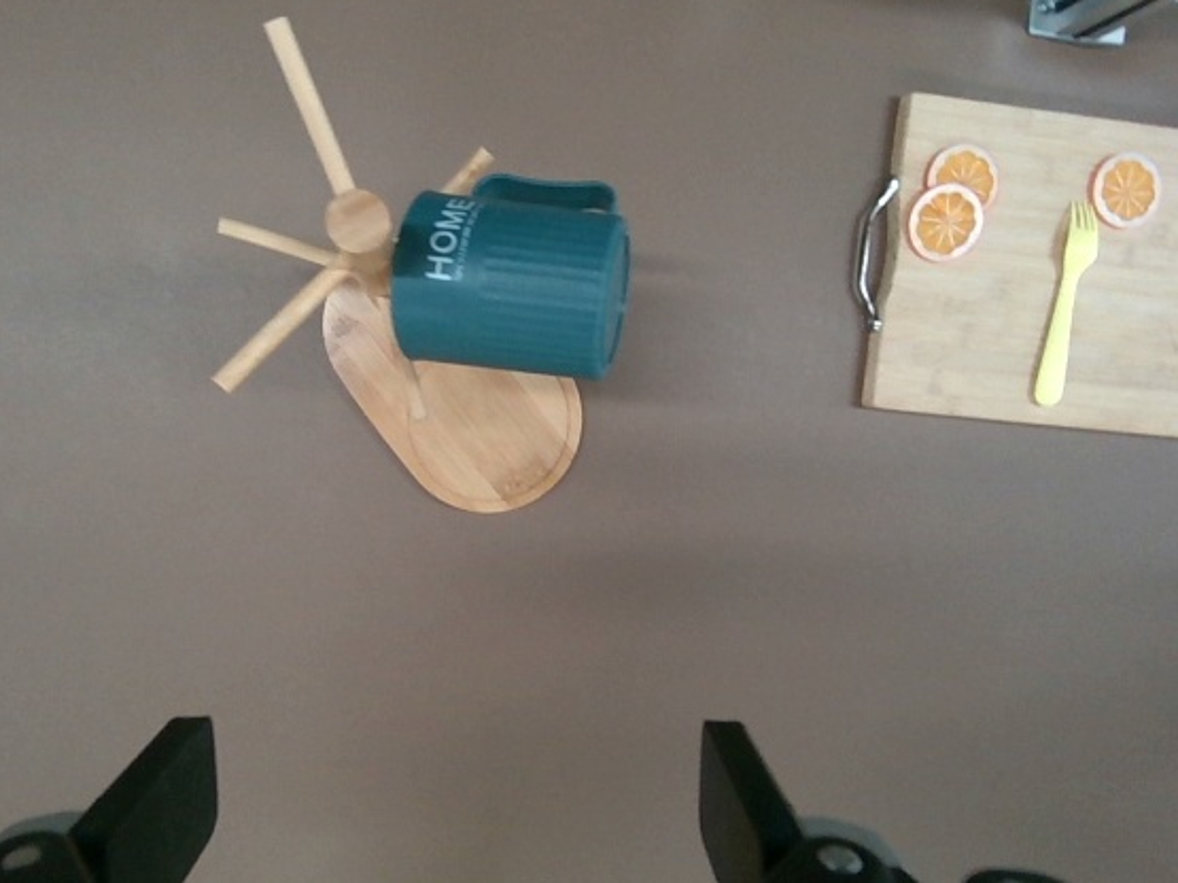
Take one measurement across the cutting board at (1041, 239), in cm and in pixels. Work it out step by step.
Real size ~ 23.7 cm
Endpoints: (1021, 421), (1055, 113)
Size in pixels = sqrt((1055 - 1021)**2 + (421 - 113)**2) = 310 px
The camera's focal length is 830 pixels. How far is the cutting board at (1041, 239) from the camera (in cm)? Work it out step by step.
Depth = focal length * real size / size in pixels = 830 * 23.7 / 310 = 63.5 cm
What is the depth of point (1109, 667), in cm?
69.9
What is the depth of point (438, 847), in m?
0.65
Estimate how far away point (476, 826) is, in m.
0.65
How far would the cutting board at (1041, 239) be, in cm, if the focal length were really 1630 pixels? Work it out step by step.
Depth = focal length * real size / size in pixels = 1630 * 23.7 / 310 = 124.6 cm
